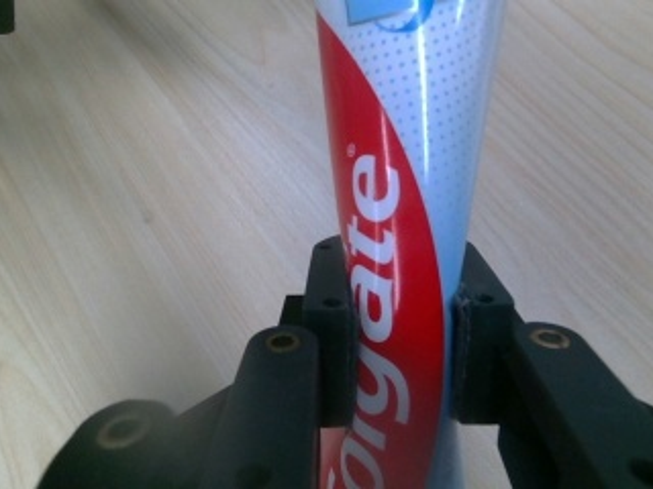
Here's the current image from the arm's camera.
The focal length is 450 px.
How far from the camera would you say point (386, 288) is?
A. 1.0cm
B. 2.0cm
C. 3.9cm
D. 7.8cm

D

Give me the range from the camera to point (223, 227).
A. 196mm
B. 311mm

A

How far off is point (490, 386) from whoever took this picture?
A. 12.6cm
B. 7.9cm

B

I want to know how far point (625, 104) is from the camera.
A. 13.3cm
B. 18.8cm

B

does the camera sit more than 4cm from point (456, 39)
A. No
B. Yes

B

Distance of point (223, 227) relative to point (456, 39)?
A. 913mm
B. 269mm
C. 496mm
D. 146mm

D

